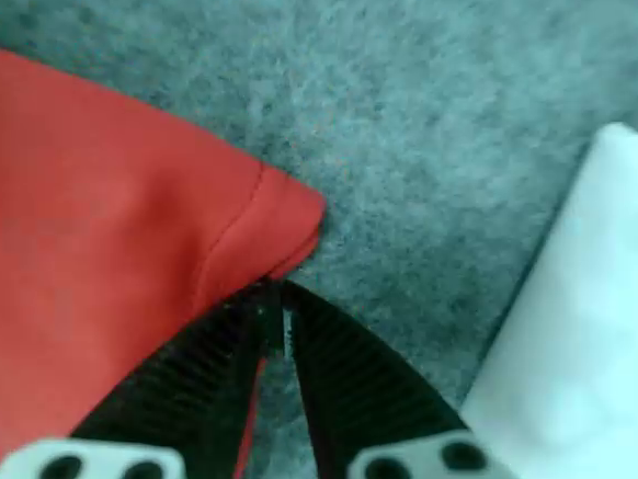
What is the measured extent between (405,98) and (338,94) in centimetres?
1.4

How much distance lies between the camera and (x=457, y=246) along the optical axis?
0.121 meters

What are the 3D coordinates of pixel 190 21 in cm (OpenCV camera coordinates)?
(-2.6, -4.4, 10.0)

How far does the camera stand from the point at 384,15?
3.92 inches

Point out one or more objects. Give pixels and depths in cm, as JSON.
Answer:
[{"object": "white shirt", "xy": [596, 334], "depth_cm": 10.5}]

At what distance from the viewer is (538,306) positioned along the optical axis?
0.366ft

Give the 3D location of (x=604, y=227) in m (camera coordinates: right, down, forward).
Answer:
(0.057, -0.002, 0.100)

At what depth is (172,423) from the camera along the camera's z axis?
8.5cm

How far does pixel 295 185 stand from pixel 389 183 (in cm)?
2.2

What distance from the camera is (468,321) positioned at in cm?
12.9

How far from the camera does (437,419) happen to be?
88 mm

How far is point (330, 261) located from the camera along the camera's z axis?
0.122 meters

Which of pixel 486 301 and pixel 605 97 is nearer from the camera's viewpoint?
pixel 605 97

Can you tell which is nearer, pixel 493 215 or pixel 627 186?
pixel 627 186

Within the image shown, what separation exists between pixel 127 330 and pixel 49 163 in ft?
0.134

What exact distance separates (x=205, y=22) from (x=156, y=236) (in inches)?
1.82

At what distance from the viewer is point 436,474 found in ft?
0.245
